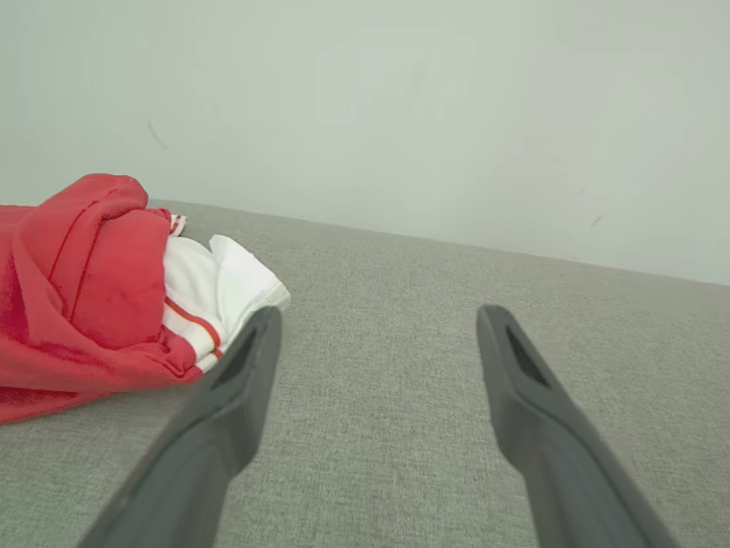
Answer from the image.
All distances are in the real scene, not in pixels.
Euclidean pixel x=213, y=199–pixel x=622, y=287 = 46 centimetres
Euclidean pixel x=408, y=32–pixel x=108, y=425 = 48 centimetres
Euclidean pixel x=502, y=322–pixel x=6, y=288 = 21 centimetres
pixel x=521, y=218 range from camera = 61 centimetres
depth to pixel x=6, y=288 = 21 centimetres
